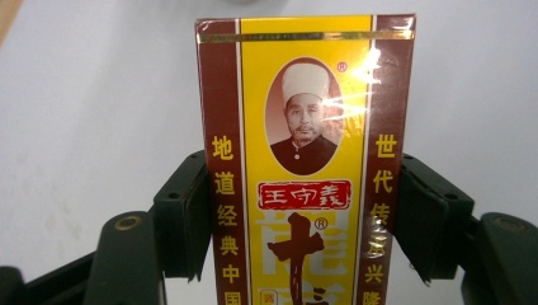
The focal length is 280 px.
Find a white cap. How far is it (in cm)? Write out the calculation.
Location: (305, 79)
Edges: (283, 84), (328, 81)
Apparent size = √((328 - 283)² + (84 - 81)²) = 45 px
Real size ≈ 1.2 cm
Distance = focal length · real size / apparent size = 280 · 1.2 / 45 = 7.5 cm
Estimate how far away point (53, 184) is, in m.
0.24
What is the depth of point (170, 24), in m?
0.22
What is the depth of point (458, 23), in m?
0.16
